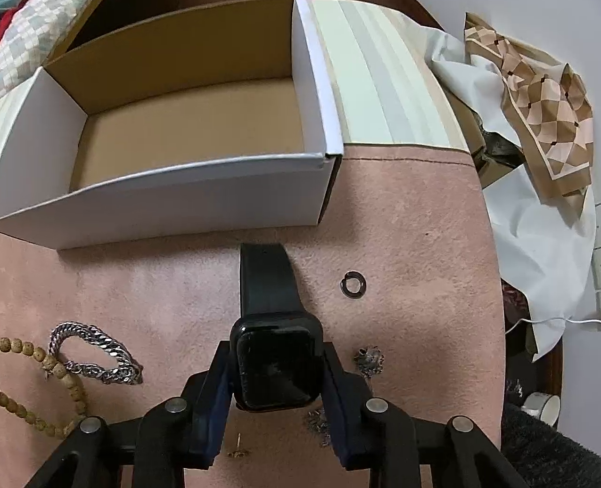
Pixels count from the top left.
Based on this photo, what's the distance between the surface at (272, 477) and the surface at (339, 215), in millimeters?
Estimated: 151 millimeters.
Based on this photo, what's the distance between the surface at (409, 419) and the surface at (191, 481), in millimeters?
Estimated: 136 millimeters.
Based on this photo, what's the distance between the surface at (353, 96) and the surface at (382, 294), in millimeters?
Estimated: 134 millimeters.
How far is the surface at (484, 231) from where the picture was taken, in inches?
Depth: 6.4 inches.
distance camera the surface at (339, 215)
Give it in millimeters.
About 160 millimeters from the camera.
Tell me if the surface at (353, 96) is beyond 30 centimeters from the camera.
Nope.
